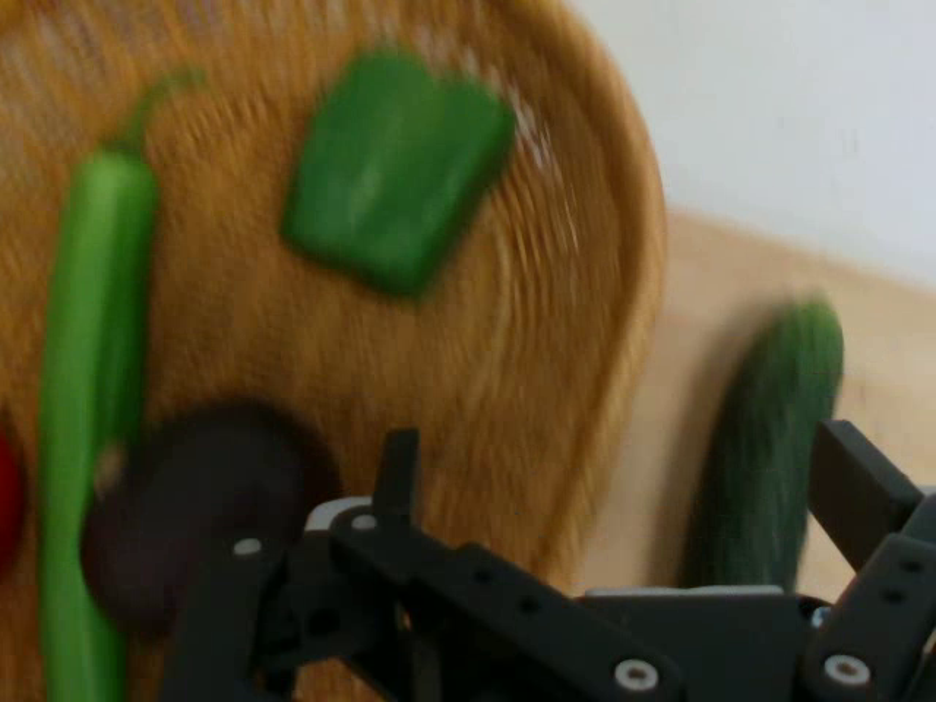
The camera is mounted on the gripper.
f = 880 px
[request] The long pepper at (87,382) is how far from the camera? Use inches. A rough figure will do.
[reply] around 12 inches
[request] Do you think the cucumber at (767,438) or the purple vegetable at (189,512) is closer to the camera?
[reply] the purple vegetable
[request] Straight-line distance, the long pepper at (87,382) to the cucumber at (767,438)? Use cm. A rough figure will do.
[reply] around 23 centimeters
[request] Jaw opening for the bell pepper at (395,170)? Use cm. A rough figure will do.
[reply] around 6 centimeters
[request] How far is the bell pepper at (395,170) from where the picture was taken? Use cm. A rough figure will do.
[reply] around 29 centimeters
